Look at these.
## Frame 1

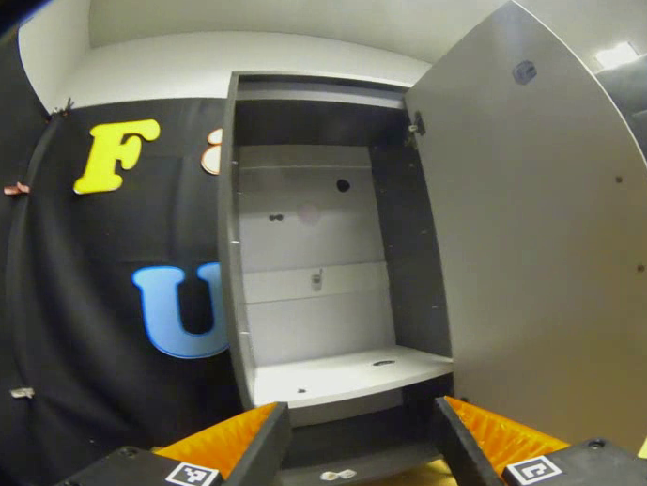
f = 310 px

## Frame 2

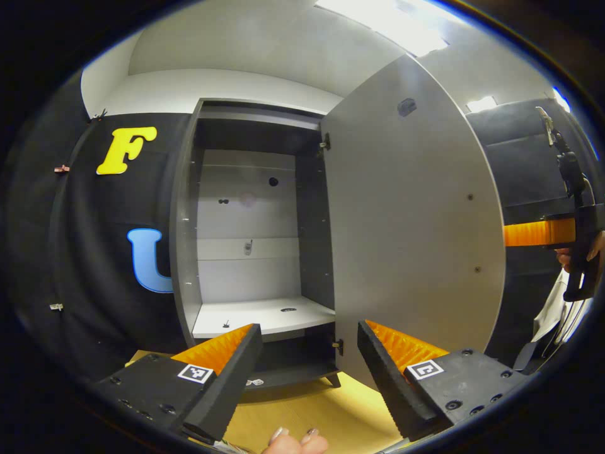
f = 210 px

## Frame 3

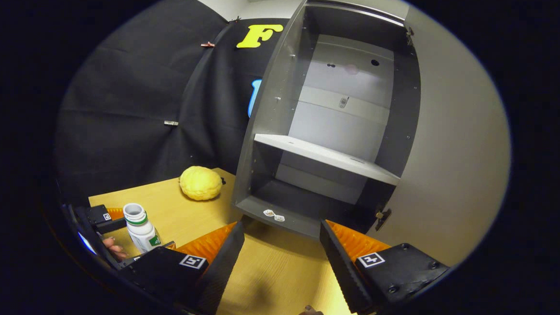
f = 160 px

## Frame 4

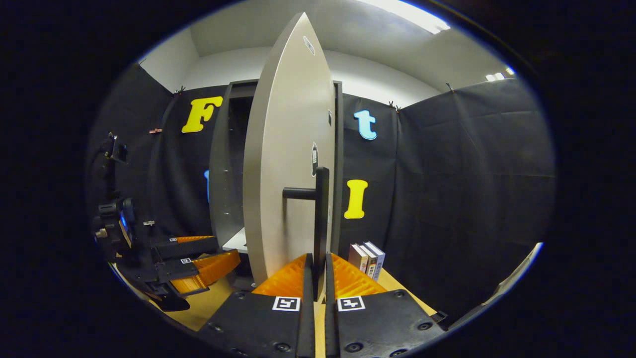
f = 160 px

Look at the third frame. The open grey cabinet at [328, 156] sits 29.2 cm from the camera.
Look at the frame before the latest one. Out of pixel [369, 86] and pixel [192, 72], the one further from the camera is pixel [192, 72].
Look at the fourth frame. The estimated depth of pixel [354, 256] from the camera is 59.4 cm.
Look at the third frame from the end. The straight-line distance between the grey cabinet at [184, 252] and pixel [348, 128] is 49.6 cm.
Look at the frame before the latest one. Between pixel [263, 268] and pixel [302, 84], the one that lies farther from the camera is pixel [302, 84].
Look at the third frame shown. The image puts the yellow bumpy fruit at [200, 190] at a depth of 48.2 cm.
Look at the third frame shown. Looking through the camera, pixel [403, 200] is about 21.1 cm away.
